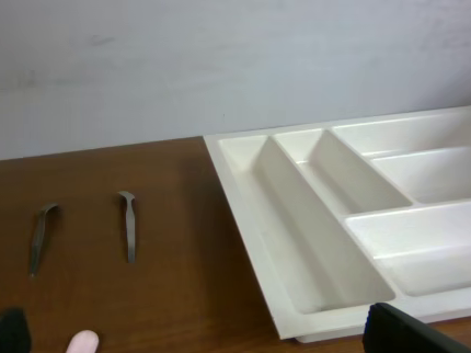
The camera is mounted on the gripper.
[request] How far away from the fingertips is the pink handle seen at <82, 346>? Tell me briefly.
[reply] approx 21.7 cm
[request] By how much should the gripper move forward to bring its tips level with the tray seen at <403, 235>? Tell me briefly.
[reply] 21.8 cm in the pointing direction.
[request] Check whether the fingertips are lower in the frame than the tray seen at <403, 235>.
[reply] Yes.
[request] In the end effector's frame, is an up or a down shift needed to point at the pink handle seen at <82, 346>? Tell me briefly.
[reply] It's down.
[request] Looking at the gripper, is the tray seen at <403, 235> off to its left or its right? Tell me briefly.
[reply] It's right for the tray seen at <403, 235>.
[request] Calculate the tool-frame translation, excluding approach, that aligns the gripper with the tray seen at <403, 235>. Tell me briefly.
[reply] Shift 19.5 cm right and 10.8 cm down.
